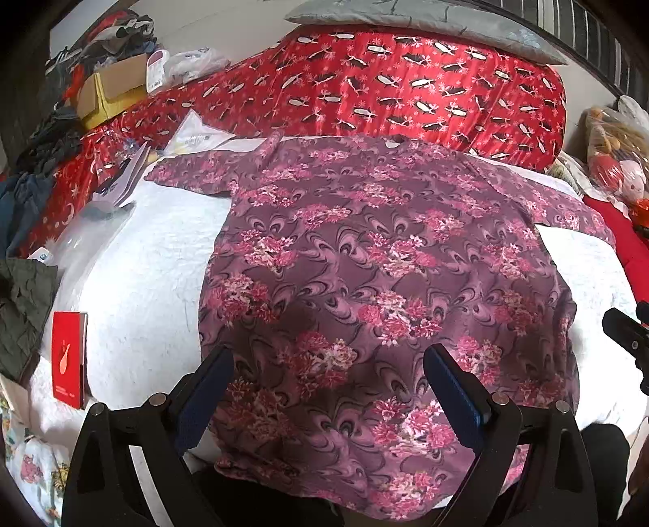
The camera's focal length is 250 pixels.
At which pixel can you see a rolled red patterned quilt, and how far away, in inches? x=405, y=89, 22.9 inches
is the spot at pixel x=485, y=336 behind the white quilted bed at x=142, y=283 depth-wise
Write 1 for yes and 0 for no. 0
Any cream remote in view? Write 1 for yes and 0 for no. 0
